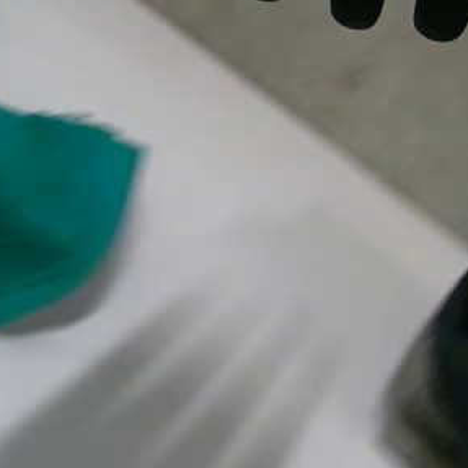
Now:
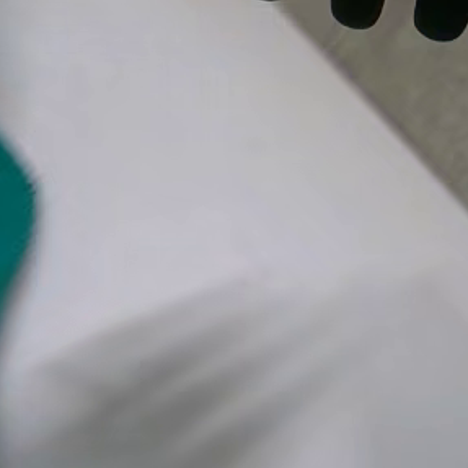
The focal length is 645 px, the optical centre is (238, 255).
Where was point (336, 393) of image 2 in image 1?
[264, 313]
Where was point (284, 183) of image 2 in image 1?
[164, 136]
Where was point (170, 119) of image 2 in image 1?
[35, 86]
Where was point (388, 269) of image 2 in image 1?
[281, 203]
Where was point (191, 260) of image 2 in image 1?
hidden
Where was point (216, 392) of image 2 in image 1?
[148, 326]
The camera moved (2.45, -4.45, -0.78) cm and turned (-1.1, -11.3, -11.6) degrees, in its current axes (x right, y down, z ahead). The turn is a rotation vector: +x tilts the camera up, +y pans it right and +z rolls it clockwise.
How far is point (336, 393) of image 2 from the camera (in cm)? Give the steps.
In image 1: (264, 313)
Lens distortion: small
Without the rotation = (264, 313) rotated by (1.1, 11.3, 11.6) degrees = (382, 319)
Disparity in y = 319 − 393 = -74 px
Pixels from centre = 319 − 255 = 64 px
Depth = (focal length × move down − pixels from centre × move ahead) / disparity = (645 × (-4.45) − 64 × (-0.78)) / (-74) = (-2870.25 − (-49.92)) / (-74) = -2820.33 / (-74) = 38.1 cm
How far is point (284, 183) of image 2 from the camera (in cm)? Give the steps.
In image 1: (164, 136)
Lens distortion: small
Without the rotation = (164, 136) rotated by (1.1, 11.3, 11.6) degrees = (318, 123)
Disparity in y = 123 − 183 = -60 px
Pixels from centre = 123 − 255 = -132 px
Depth = (focal length × move down − pixels from centre × move ahead) / disparity = (645 × (-4.45) − (-132) × (-0.78)) / (-60) = (-2870.25 − 102.96) / (-60) = -2973.21 / (-60) = 49.6 cm
